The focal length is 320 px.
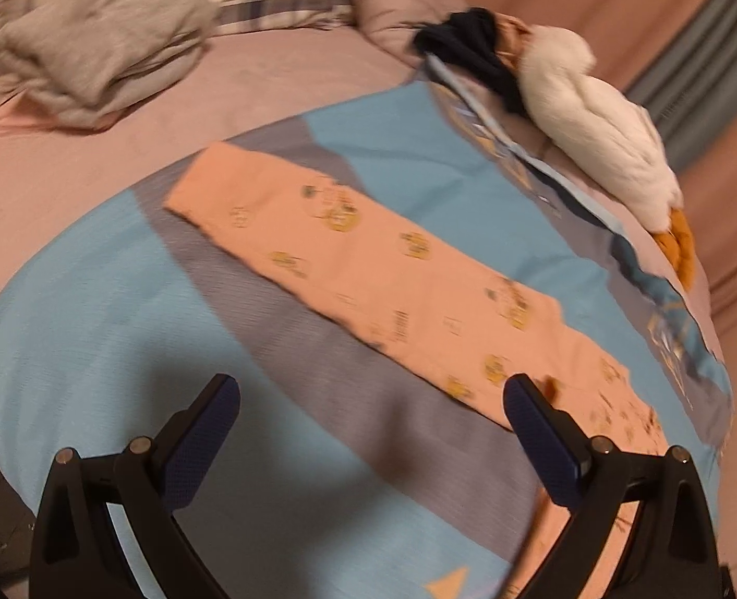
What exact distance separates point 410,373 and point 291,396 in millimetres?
77

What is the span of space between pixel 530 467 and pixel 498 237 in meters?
0.234

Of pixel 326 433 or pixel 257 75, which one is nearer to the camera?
pixel 326 433

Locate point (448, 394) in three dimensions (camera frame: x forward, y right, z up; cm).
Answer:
(20.5, 5.4, -6.4)

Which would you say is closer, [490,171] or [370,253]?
[370,253]

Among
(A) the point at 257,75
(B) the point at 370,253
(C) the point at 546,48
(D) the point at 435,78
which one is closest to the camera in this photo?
(B) the point at 370,253

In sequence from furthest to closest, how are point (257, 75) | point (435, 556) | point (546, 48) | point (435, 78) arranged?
point (435, 78), point (546, 48), point (257, 75), point (435, 556)

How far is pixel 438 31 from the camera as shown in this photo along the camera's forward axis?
0.443 meters

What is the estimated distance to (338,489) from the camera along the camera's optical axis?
0.148 metres

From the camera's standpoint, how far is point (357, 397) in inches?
7.06

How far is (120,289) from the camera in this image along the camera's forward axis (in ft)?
0.475

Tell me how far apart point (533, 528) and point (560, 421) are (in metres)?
0.183

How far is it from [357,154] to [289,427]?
24.3 cm

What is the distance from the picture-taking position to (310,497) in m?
0.141

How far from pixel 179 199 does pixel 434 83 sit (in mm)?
455

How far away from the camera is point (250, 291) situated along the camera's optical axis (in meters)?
0.183

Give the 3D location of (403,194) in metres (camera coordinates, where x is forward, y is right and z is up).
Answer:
(0.287, 0.033, 0.098)

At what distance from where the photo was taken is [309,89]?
33.2 cm

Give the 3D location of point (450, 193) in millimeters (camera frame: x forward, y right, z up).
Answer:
(322, 88, 113)

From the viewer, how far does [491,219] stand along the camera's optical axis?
0.336 metres

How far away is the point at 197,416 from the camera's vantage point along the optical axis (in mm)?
79

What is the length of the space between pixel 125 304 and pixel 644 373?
621 millimetres
